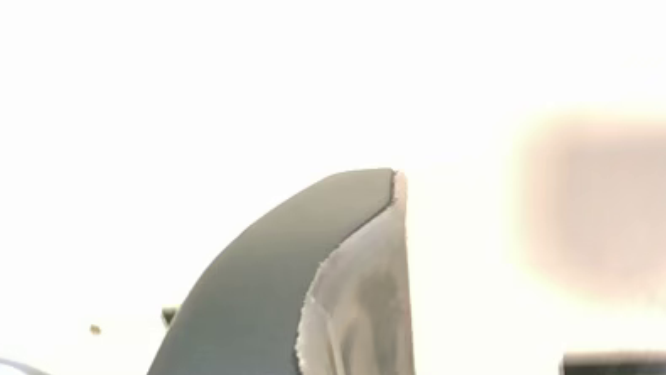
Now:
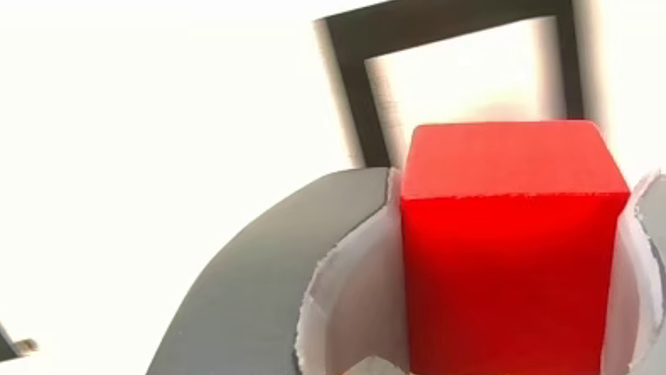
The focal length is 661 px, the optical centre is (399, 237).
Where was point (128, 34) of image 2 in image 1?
[419, 346]
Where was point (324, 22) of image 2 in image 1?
[569, 362]
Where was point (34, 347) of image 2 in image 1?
out of view
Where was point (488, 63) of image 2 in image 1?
out of view
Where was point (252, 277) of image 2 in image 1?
on the gripper
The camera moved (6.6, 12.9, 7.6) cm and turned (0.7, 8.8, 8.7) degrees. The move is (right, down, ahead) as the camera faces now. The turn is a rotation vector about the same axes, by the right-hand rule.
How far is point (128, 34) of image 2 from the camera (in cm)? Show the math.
Same point in image 1: (419, 346)
Lens distortion: small
With the camera's turn undone = (419, 346) rotated by (-0.7, -8.8, -8.7) degrees = (334, 358)
Shift in y = 358 - 34 = 324 px
Pixels from centre = 358 - 237 = 121 px
Depth = (focal length × move down - pixels from centre × move ahead) / shift = (661 × 12.9 - 121 × 7.6) / 324 = (8526.9 - 919.6) / 324 = 7607.3 / 324 = 23.5 cm
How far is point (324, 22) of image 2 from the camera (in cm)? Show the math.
Same point in image 1: (569, 362)
Lens distortion: small
With the camera's turn undone = (569, 362) rotated by (-0.7, -8.8, -8.7) degrees = (482, 348)
Shift in y = 348 - 22 = 326 px
Pixels from centre = 348 - 237 = 111 px
Depth = (focal length × move down - pixels from centre × move ahead) / shift = (661 × 12.9 - 111 × 7.6) / 326 = (8526.9 - 843.6) / 326 = 7683.3 / 326 = 23.6 cm
